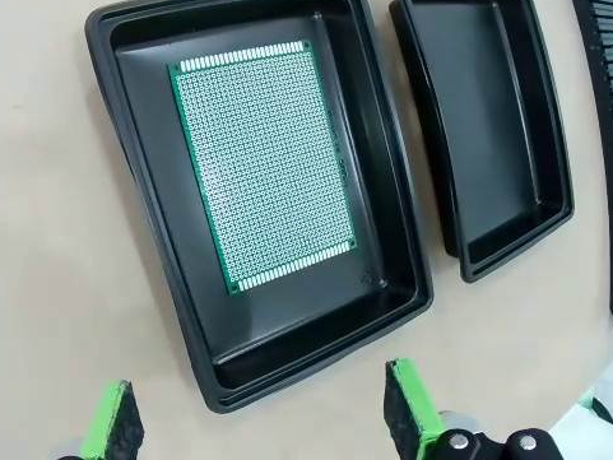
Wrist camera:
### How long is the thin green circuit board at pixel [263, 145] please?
around 0.116 m

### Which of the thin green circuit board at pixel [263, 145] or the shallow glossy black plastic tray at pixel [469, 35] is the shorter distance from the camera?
the thin green circuit board

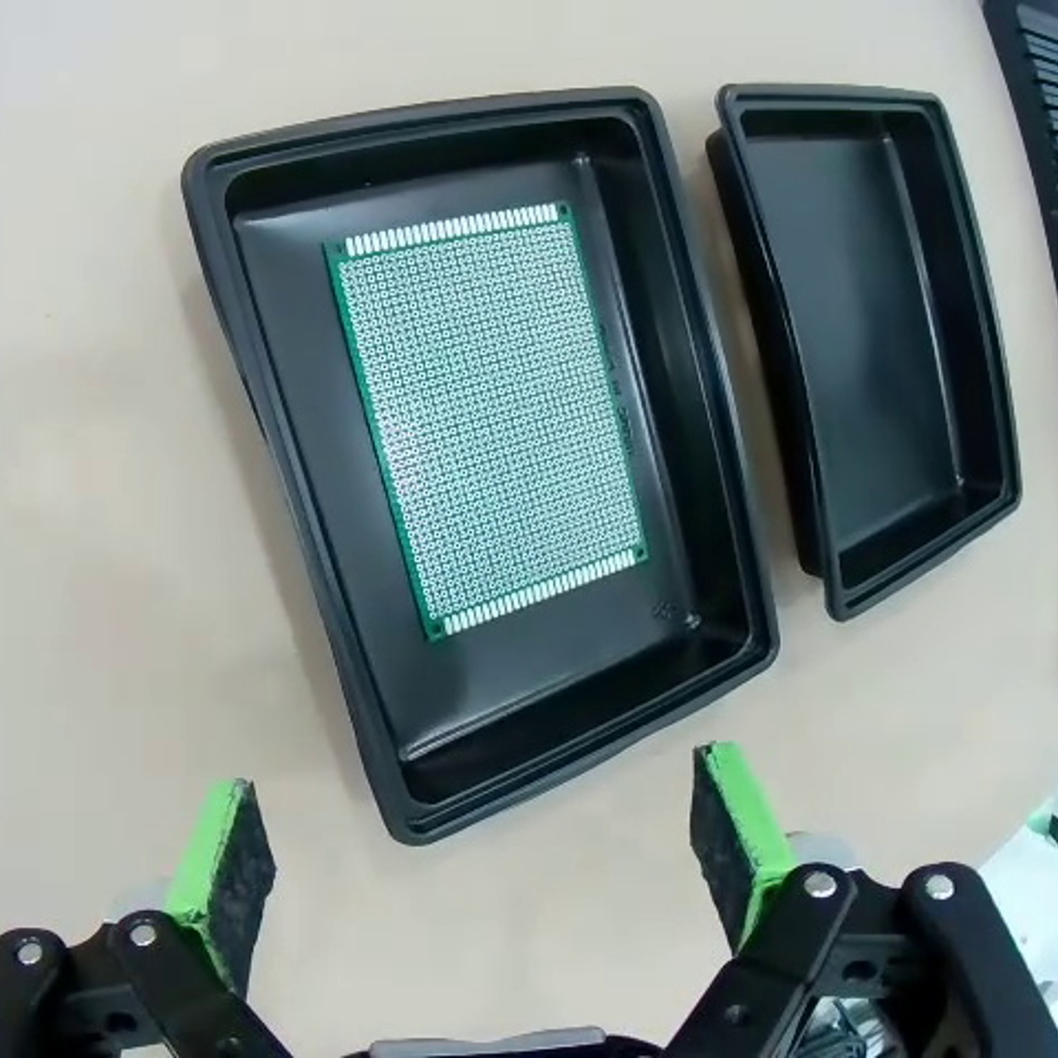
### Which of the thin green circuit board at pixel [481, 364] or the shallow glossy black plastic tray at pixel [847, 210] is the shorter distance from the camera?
the thin green circuit board

